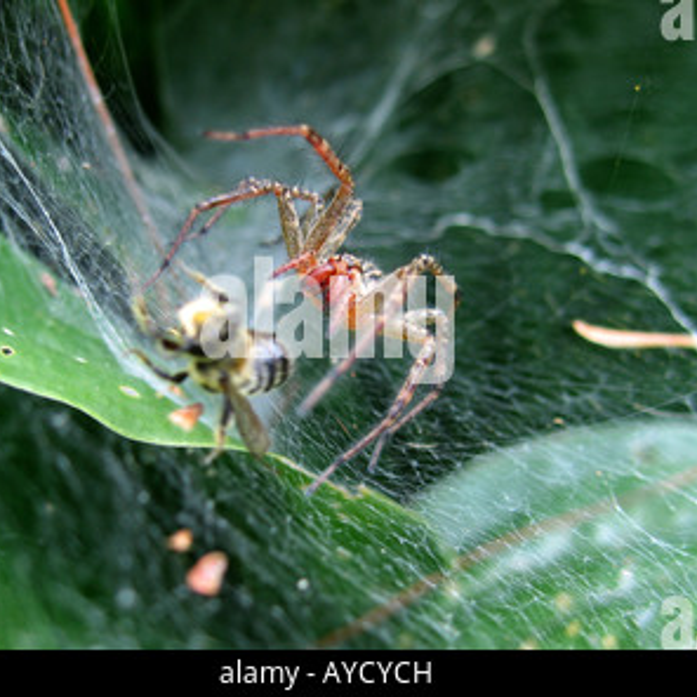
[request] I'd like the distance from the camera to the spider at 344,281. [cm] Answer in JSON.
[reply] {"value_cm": 8.9}
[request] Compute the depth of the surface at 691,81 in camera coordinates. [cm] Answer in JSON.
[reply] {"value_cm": 10.9}
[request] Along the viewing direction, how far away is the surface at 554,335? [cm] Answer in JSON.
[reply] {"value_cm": 9.5}
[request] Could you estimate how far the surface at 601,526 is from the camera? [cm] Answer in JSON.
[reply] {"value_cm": 7.5}
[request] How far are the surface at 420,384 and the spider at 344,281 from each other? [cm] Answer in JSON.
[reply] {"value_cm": 1.2}
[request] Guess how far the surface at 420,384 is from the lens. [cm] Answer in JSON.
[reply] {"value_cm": 8.3}
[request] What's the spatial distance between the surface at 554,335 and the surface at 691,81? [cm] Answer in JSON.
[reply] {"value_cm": 3.5}
